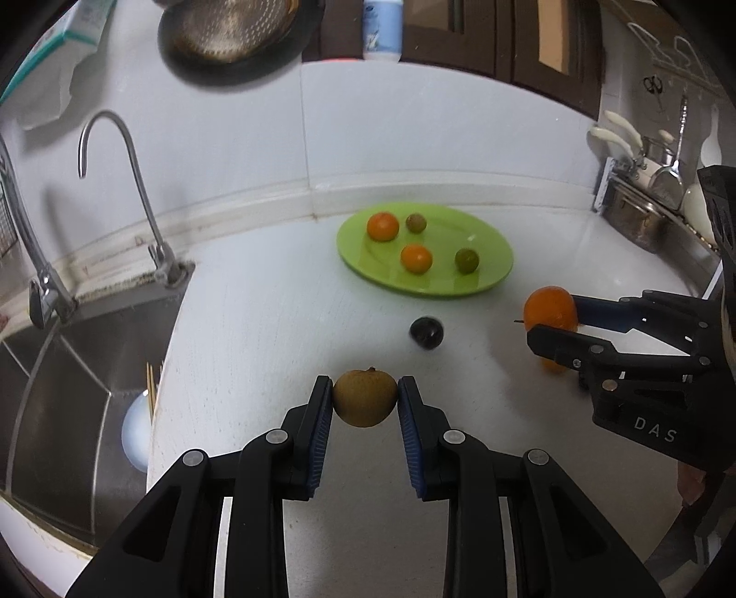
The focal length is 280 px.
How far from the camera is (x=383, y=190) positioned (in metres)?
0.420

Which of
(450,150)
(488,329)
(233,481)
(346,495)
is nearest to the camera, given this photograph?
(233,481)

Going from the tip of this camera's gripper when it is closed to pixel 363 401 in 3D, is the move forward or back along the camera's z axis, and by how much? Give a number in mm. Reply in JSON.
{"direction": "back", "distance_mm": 28}

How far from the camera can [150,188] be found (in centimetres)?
31.5

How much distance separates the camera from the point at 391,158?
0.399m

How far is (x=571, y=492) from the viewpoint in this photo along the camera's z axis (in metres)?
0.045

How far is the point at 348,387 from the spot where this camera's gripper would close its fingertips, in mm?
27

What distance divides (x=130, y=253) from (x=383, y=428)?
18.99 inches

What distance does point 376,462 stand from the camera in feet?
0.543

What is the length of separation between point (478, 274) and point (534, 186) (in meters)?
0.364

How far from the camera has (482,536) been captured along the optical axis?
0.040 metres

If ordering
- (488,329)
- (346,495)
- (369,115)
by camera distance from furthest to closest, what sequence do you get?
(369,115)
(488,329)
(346,495)

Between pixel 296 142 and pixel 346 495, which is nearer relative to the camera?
pixel 346 495

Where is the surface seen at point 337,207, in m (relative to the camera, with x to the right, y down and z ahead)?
(-0.043, -0.164, 0.421)

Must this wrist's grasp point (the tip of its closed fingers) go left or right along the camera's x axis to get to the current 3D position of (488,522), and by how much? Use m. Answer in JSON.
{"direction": "right", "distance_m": 0.026}

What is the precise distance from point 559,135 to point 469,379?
57.2cm

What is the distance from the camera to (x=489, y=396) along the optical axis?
0.198 metres

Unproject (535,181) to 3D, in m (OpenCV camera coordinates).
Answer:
(0.360, -0.276, 0.472)

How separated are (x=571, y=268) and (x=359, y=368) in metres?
0.343

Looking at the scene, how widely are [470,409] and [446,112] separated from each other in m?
0.427

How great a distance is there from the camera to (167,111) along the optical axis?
24.7 cm

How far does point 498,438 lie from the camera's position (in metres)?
0.172

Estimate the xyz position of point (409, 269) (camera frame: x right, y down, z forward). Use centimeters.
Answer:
(4.7, -4.5, 29.3)

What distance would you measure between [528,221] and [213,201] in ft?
1.764

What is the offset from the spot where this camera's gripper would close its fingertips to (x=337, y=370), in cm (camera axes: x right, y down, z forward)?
(-2.2, 1.2, 8.9)

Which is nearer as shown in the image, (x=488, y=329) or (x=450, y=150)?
(x=488, y=329)

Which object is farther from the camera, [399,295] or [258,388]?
[399,295]
